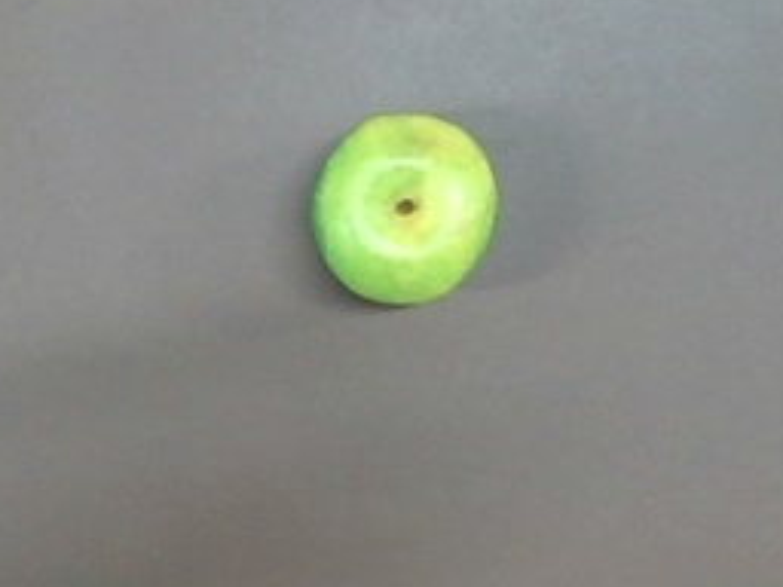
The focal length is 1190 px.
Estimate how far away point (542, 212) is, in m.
0.536
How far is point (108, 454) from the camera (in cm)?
56.9
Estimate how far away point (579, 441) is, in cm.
56.5
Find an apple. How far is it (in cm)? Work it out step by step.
Location: (408, 191)
Opposite edges: (405, 114), (405, 304)
Size in the image = 304 - 114 = 190 px
Actual size: about 7.6 cm
Depth = focal length * actual size / size in the image = 1190 * 7.6 / 190 = 47.6 cm
